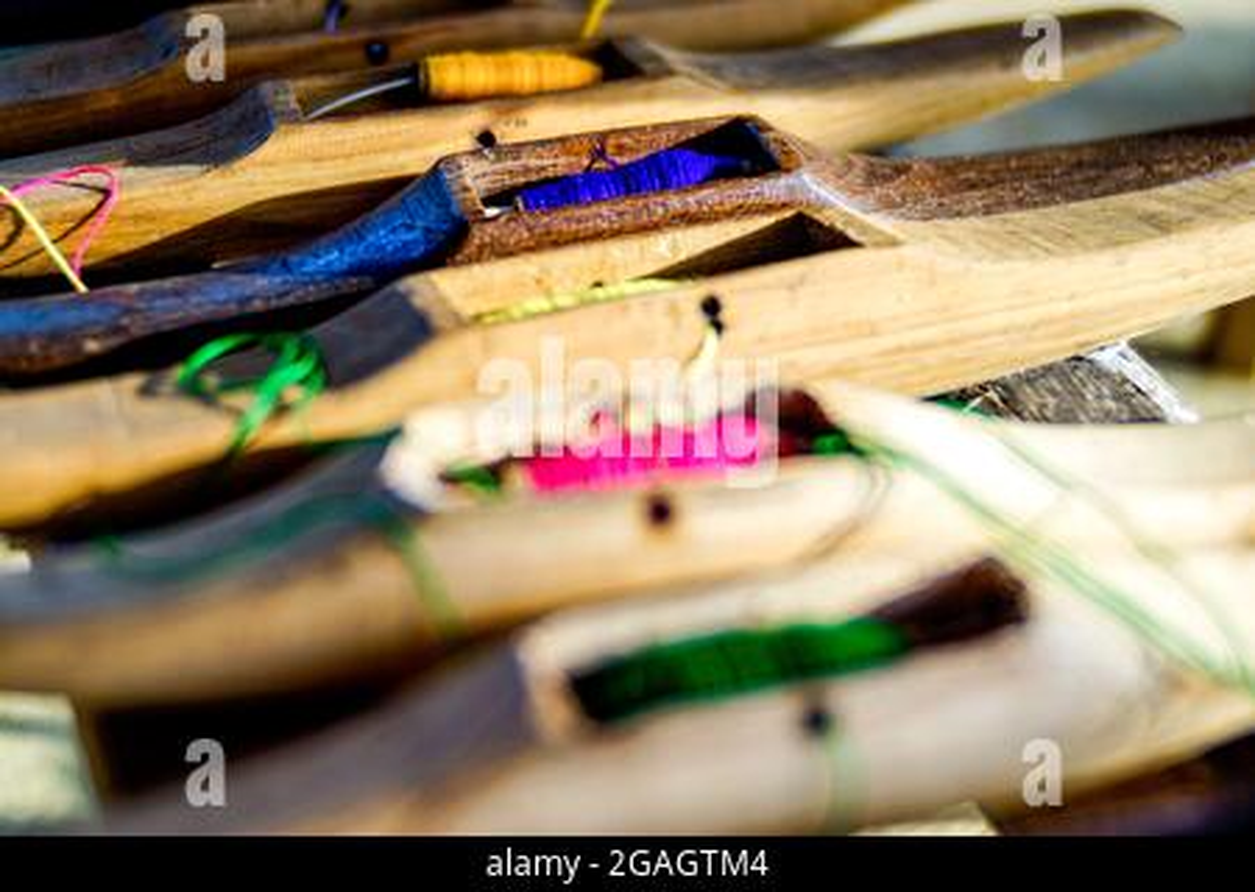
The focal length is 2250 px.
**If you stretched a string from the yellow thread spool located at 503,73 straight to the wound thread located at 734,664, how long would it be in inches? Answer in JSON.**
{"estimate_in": 11.4}

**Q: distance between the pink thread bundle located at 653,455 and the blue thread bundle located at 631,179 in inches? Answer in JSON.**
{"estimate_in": 4.8}

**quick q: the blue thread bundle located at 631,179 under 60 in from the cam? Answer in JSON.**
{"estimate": true}

